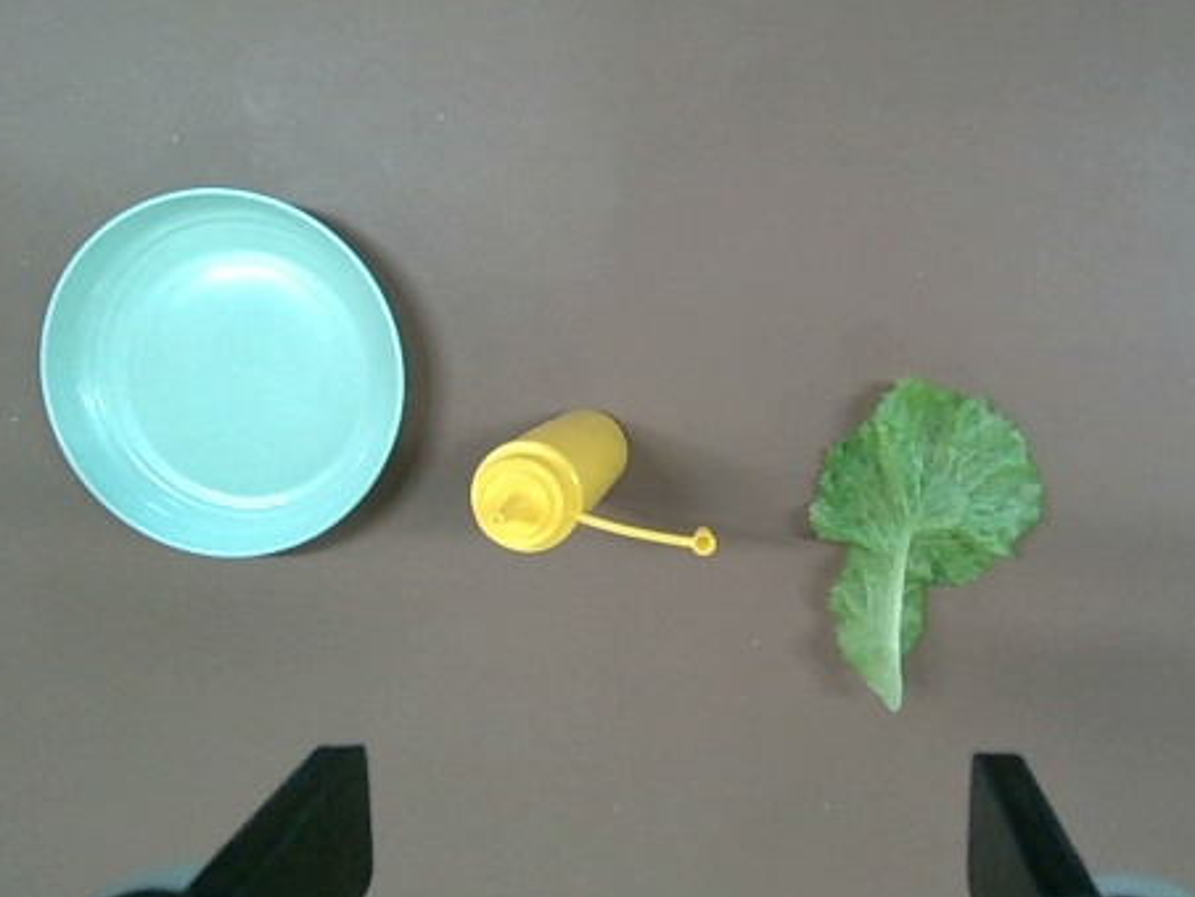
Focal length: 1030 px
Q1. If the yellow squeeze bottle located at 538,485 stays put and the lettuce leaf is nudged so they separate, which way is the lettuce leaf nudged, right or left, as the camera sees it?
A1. right

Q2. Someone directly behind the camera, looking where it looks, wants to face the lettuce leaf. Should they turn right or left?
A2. right

